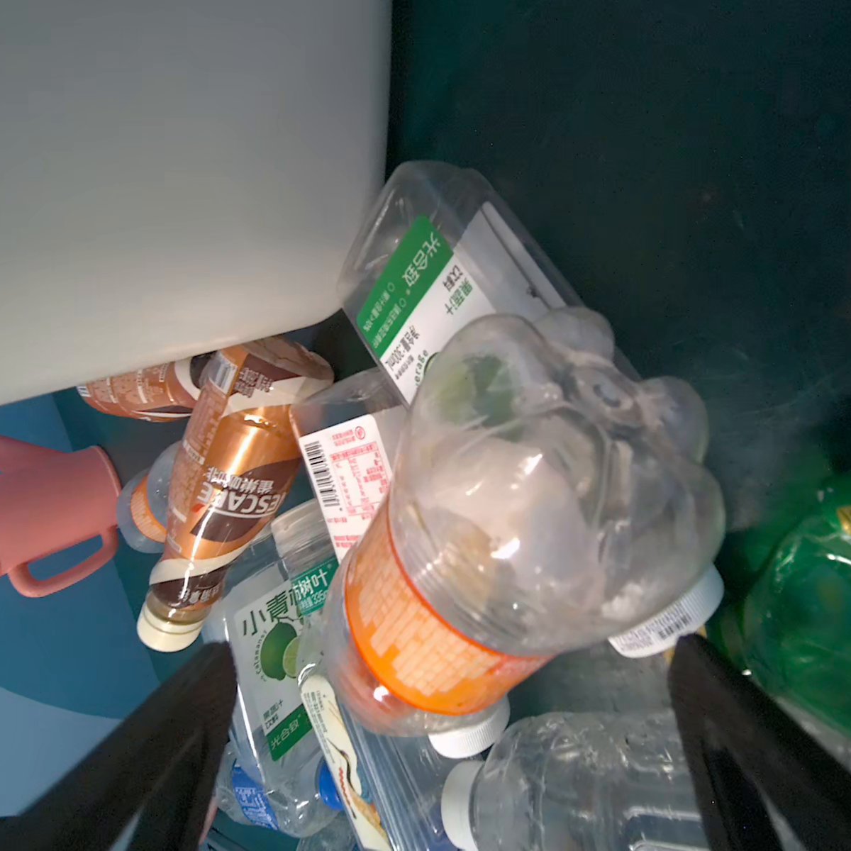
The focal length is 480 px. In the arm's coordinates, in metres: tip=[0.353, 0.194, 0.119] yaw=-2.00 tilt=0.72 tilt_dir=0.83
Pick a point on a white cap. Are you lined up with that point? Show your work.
White cap: at (476, 740)
Going straight down, the gripper lands at: (458, 640)
Gap right in the picture ≈ -0.037 m (measured in the arm's xy plane; from this camera angle, the point appears right of the landing spot)
Gap up in the picture ≈ -0.109 m
Picture right, in the arm's axes = (cos(yaw), sin(yaw)) = (cos(-2.00), sin(-2.00)) = (-0.416, -0.909)
Picture up, in the arm's axes = (-sin(yaw), cos(yaw)) = (0.909, -0.416)
Move = gap right × picture right + gap up × picture up = -0.037 × (-0.416, -0.909) + (-0.109) × (0.909, -0.416) = (-0.084, 0.079) m
Target = tip + move = (0.353, 0.194) + (-0.084, 0.079) = (0.269, 0.273) m
Distance to move = √((-0.084)² + 0.079²) = 0.115 m
Lined up (within 0.02 m)? 0.115 ≥ 0.02, so no
